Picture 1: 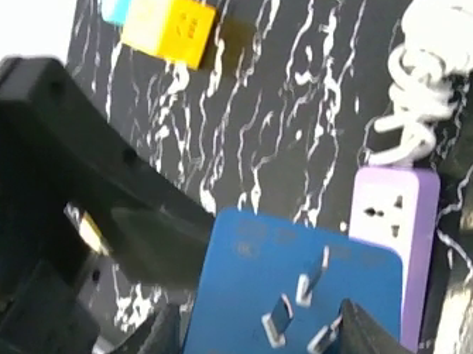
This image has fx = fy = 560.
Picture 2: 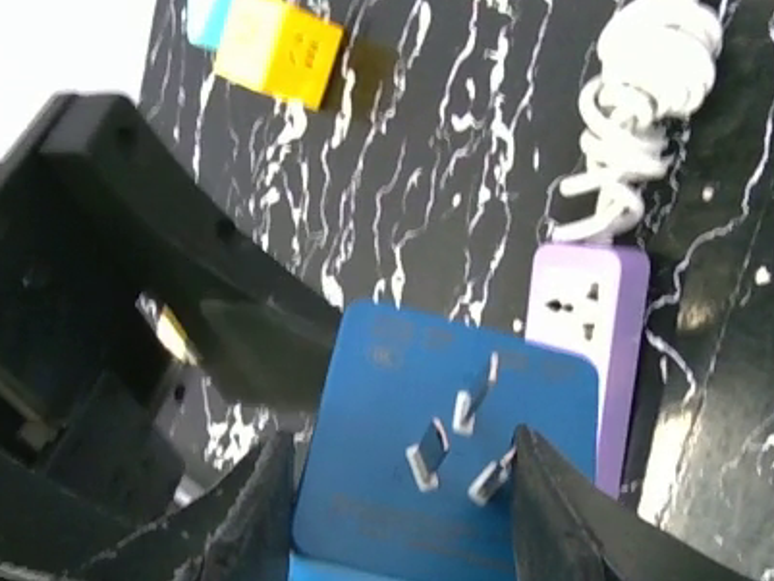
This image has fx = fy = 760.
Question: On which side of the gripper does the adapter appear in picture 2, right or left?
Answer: right

